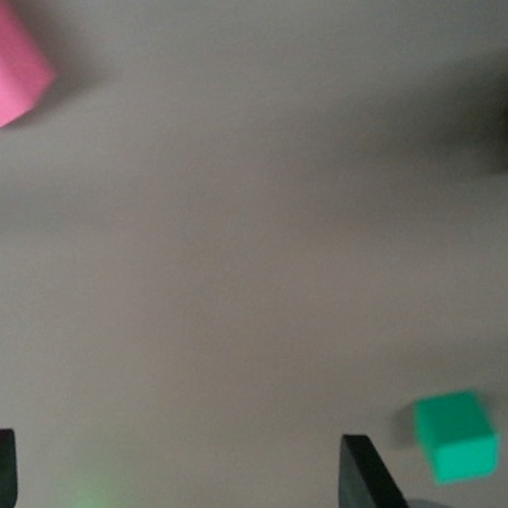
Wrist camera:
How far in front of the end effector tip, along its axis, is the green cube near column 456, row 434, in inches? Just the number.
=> 10.7
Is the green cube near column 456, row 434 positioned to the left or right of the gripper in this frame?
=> right
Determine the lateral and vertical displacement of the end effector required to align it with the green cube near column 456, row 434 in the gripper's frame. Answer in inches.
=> 8.1 right, 4.2 down
